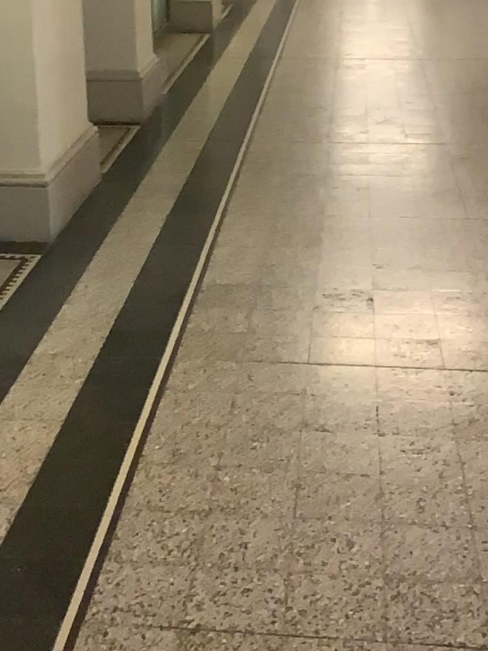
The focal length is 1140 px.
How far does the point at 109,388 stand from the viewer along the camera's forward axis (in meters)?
3.31

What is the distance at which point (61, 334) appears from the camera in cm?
365

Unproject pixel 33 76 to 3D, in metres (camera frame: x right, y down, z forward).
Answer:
(-0.81, -0.95, 4.29)

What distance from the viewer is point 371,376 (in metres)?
3.35

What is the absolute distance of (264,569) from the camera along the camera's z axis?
2.52 meters

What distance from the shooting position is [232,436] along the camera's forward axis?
305cm

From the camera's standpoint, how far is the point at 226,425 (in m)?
3.10

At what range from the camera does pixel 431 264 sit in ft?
13.6

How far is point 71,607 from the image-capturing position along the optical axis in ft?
7.86

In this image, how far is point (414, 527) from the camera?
2.66 metres
